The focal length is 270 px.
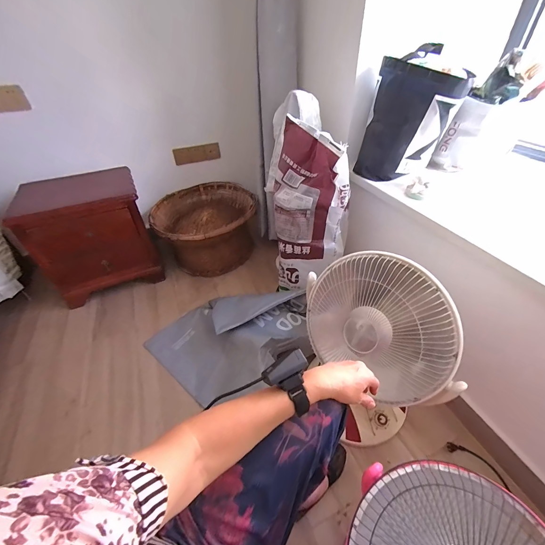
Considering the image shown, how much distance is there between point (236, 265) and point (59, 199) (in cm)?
78.6

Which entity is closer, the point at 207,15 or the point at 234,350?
the point at 234,350

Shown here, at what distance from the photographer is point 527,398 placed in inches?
25.04

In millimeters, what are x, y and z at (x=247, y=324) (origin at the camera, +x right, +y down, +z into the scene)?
(-92, 194, 1025)

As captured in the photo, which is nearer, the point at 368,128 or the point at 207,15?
the point at 368,128

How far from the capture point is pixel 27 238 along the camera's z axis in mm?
1010

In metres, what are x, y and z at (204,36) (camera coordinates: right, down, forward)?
(-0.317, -1.098, 1.299)

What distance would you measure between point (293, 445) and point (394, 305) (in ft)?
1.23

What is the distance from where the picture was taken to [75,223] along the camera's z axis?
1.07m

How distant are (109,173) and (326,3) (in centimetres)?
115.6

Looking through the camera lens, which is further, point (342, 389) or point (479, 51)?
point (479, 51)

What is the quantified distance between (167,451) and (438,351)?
560 millimetres

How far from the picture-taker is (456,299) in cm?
74.1

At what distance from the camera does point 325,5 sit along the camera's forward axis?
3.732 feet

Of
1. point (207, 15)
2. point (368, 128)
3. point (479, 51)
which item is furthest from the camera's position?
point (207, 15)

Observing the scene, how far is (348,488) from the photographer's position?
0.74 m

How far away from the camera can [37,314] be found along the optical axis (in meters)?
1.19

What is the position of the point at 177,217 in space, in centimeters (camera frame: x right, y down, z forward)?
(-52.9, -30.6, 155.4)

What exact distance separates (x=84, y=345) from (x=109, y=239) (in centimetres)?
44.5

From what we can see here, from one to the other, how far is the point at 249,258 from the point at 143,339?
0.65 meters

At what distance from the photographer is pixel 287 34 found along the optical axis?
3.452 feet

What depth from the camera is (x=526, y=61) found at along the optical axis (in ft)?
2.62

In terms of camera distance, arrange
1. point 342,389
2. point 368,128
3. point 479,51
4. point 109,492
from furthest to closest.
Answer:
point 479,51 → point 368,128 → point 342,389 → point 109,492
